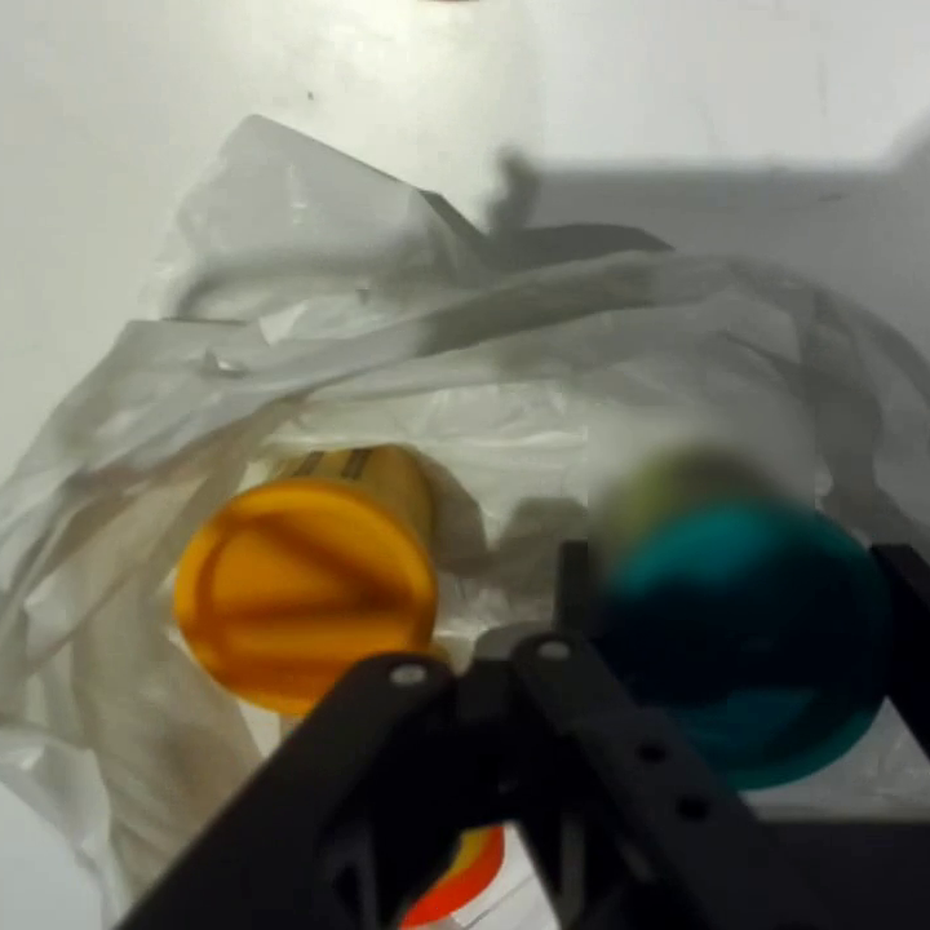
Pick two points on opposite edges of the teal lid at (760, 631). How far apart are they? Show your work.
True span ≈ 4.8 cm
Edges: (653, 534), (867, 728)
Span in the image = √((867 - 653)² + (728 - 534)²) = 289 px
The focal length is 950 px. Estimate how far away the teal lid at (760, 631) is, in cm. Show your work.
Distance from the camera = focal length × true span / span in the image = 950 × 4.8 / 289 = 15.8 cm
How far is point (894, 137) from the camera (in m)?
0.210
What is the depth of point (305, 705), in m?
0.193
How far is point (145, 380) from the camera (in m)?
0.177
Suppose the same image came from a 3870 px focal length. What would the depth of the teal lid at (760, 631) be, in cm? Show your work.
Distance from the camera = focal length × true span / span in the image = 3870 × 4.8 / 289 = 64.3 cm
